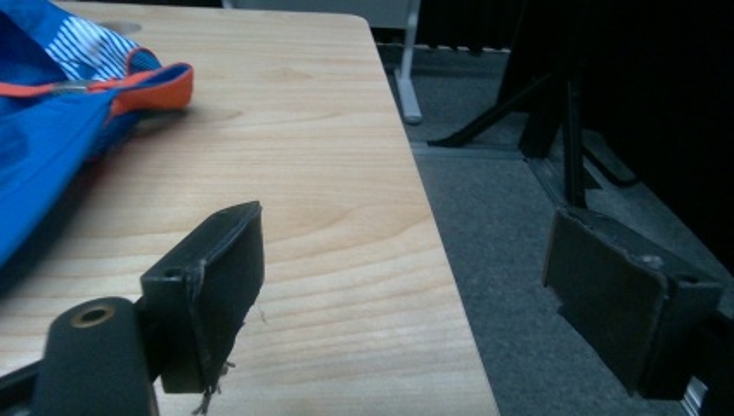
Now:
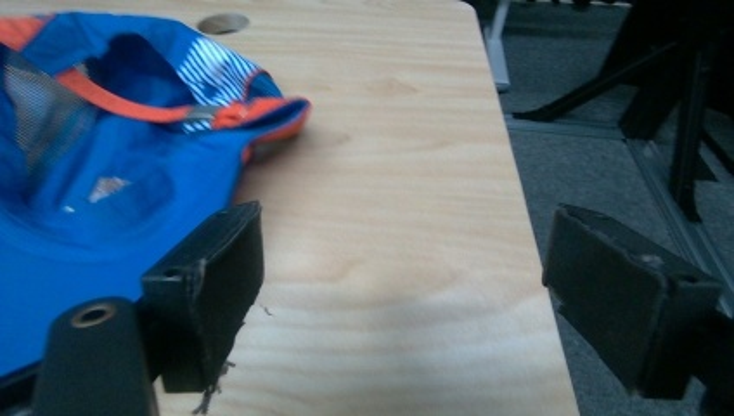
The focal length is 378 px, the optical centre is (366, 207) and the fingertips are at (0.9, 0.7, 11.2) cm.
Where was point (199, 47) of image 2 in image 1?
[72, 25]
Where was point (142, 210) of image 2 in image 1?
out of view
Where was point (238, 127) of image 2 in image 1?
[110, 90]
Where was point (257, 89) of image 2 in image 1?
[138, 66]
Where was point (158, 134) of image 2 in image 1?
[18, 108]
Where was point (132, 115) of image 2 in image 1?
out of view
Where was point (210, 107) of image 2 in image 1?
[82, 81]
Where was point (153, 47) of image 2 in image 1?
[16, 25]
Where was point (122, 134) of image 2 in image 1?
out of view
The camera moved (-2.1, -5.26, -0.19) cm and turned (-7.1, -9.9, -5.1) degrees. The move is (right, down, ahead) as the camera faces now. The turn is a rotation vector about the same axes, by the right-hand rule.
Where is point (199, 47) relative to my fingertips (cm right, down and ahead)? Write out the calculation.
Same point in image 1: (72, 25)
Lens distortion: small
Corrected for the turn = (72, 25) rotated by (7.1, 9.9, 5.1) degrees = (167, -35)
Disparity in y = -35 - 47 = -82 px
Pixels from centre = -35 - 207 = -242 px
Depth = (focal length * move down - pixels from centre * move ahead) / disparity = (378 * (-5.26) - (-242) * (-0.19)) / (-82) = (-1988.28 - 45.98) / (-82) = -2034.26 / (-82) = 24.8 cm
Right of the camera = (x - centre x) * depth / focal length = (199 - 366) * 24.8 / 378 = -11.0 cm
Down from the camera = (y - centre y) * depth / focal length = (47 - 207) * 24.8 / 378 = -10.5 cm
From the fingertips = (right, down, depth) - fingertips = (-11.0, -10.5, 24.8) - (0.9, 0.7, 11.2) = (-11.9, -11.2, 13.6) cm
Between the fingers? no
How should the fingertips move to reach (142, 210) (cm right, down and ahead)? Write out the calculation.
Same point in image 1: out of view, so can't triangulate
Depth by eye: about 18.8 cm
Right of the camera = (x - centre x) * depth / focal length = (142 - 366) * 18.8 / 378 = -11.1 cm
Down from the camera = (y - centre y) * depth / focal length = (210 - 207) * 18.8 / 378 = 0.1 cm
From the fingertips = (right, down, depth) - fingertips = (-11.1, 0.1, 18.8) - (0.9, 0.7, 11.2) = (-12.0, -0.6, 7.6) cm
Between the fingers? no
